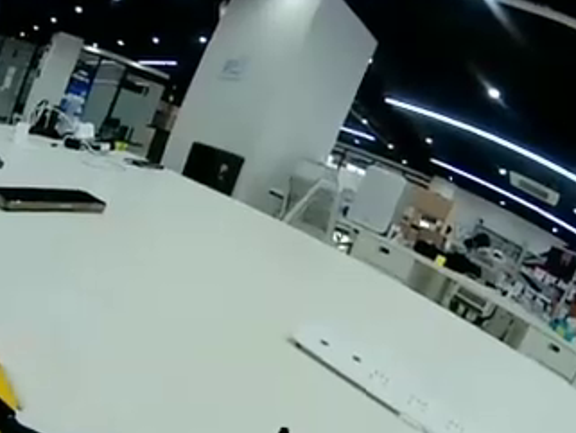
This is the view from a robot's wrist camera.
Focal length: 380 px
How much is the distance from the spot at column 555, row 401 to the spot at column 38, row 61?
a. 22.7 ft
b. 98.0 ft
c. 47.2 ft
a
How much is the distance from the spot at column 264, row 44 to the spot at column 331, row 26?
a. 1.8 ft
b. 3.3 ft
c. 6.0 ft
a
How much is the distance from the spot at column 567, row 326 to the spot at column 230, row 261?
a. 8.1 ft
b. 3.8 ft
a
